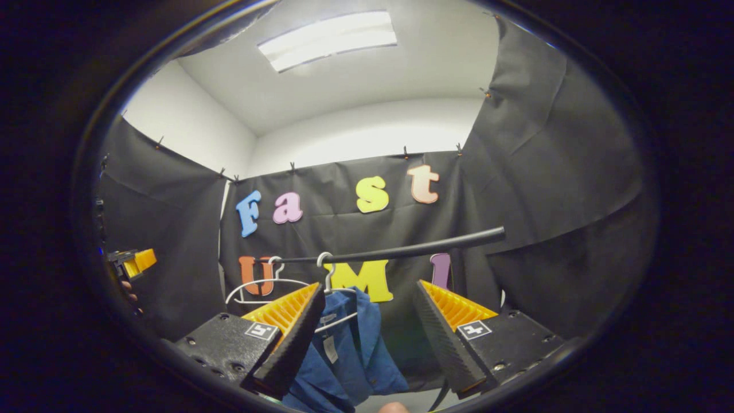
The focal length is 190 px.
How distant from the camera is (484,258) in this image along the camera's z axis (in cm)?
82.4

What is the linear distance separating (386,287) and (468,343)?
0.881m

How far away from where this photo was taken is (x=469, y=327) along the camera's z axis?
0.069 metres

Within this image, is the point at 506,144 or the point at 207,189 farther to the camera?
the point at 207,189

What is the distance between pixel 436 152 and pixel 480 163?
350 mm

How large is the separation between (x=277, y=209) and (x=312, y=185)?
0.268 m

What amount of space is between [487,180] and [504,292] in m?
0.653

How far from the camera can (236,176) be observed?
1.047 meters

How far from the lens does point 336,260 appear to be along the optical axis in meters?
0.355

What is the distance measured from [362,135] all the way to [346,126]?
0.282 metres

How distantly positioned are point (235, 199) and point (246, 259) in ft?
1.473

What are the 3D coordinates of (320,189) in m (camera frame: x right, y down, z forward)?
(-0.245, -0.241, 1.102)

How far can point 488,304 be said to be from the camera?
0.741 m

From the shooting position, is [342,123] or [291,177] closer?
[291,177]

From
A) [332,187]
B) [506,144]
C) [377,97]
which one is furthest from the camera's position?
[377,97]

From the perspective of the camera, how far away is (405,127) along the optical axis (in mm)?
1630

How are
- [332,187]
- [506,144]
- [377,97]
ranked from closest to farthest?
1. [506,144]
2. [332,187]
3. [377,97]

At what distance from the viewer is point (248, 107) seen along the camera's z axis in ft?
5.625

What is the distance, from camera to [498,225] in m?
0.727

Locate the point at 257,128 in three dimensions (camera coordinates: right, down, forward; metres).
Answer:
(-1.553, -1.608, 2.155)

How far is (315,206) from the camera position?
1076mm

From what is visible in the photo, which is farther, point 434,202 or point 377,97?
point 377,97

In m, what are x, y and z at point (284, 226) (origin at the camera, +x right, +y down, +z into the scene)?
(-0.454, 0.014, 1.045)
